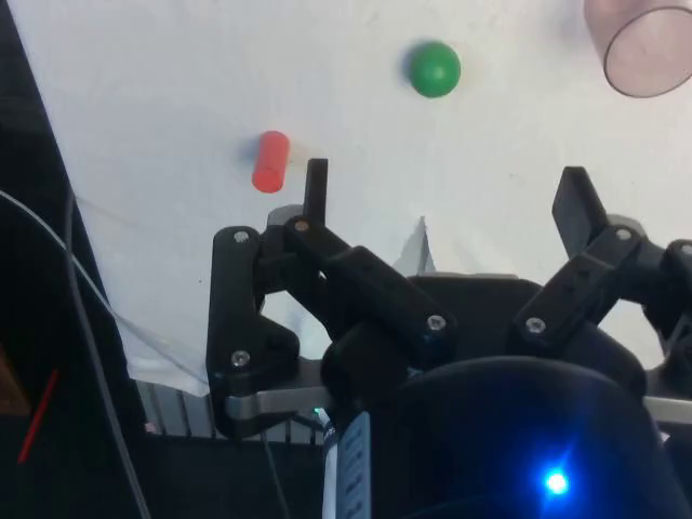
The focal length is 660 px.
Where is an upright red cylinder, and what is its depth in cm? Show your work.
Pixel: (271, 160)
Opposite edges: (254, 158), (287, 165)
Size in pixels = √((287 − 254)² + (165 − 158)²) = 34 px
Actual size ≈ 3.1 cm
Distance from the camera = focal length × actual size / size in pixels = 660 × 3.1 / 34 = 60.2 cm
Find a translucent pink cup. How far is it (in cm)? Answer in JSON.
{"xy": [643, 43], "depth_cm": 45.3}
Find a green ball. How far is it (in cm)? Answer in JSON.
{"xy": [436, 67], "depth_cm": 53.7}
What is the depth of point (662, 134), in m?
0.612
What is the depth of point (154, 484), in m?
1.058
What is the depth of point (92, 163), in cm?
67.2
